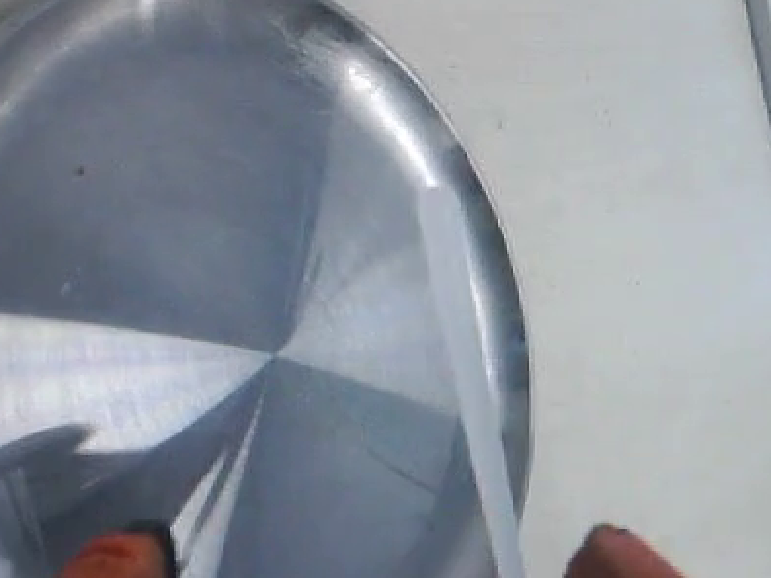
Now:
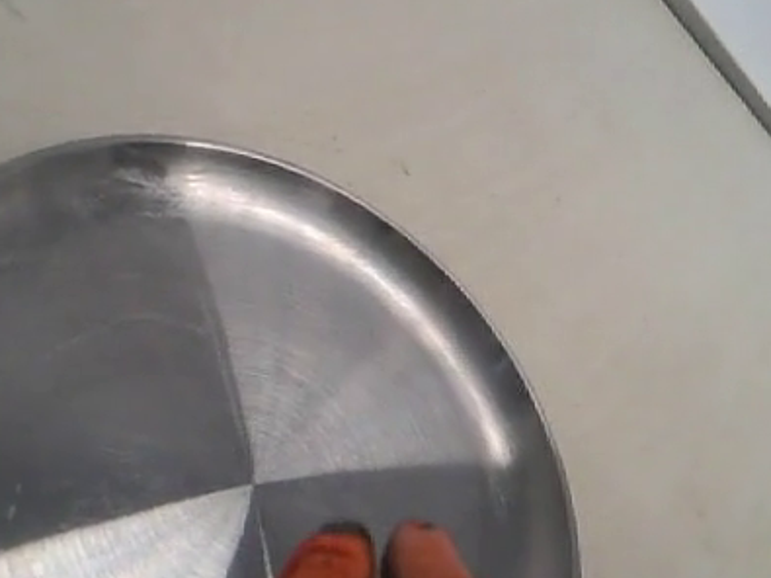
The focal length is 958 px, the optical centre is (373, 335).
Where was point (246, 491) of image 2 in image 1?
[266, 358]
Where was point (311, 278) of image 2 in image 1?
[390, 190]
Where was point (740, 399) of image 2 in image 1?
[686, 461]
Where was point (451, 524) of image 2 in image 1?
[421, 465]
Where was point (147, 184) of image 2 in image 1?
[285, 34]
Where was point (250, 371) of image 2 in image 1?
[309, 253]
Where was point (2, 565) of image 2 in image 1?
[40, 330]
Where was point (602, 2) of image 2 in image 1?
[719, 51]
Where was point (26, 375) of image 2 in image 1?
[121, 167]
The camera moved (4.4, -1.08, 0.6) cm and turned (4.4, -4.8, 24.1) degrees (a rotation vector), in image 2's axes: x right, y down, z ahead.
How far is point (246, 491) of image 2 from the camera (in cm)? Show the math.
Match in image 1: (266, 358)
Lens distortion: small
With the camera's turn undone = (266, 358) rotated by (-4.4, 4.8, -24.1) degrees = (378, 455)
Parallax in x = 378 - 246 = 132 px
Pixels from centre = 378 - 373 = 5 px
Depth = (focal length * move right - pixels from centre * move ahead) / parallax = (958 * 4.4 - 5 * 0.6) / 132 = (4215.2 - 3) / 132 = 4212.2 / 132 = 31.9 cm
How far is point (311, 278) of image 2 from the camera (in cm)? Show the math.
Match in image 1: (390, 190)
Lens distortion: small
With the camera's turn undone = (390, 190) rotated by (-4.4, 4.8, -24.1) degrees = (422, 251)
Parallax in x = 422 - 311 = 111 px
Pixels from centre = 422 - 373 = 49 px
Depth = (focal length * move right - pixels from centre * move ahead) / parallax = (958 * 4.4 - 49 * 0.6) / 111 = (4215.2 - 29.4) / 111 = 4185.8 / 111 = 37.7 cm
